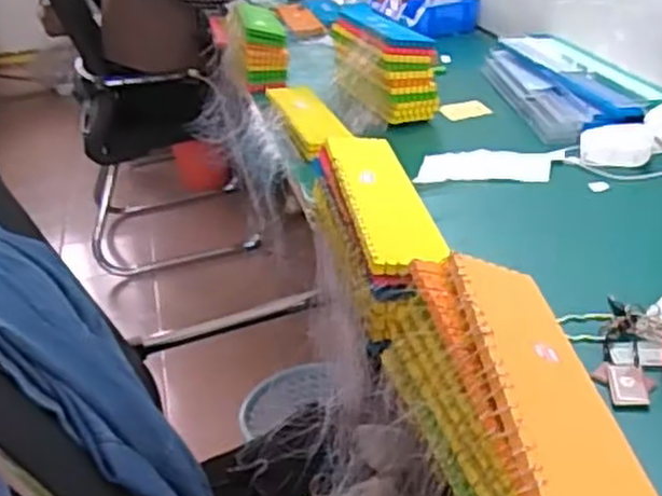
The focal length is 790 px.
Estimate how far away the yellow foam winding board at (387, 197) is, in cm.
86.2
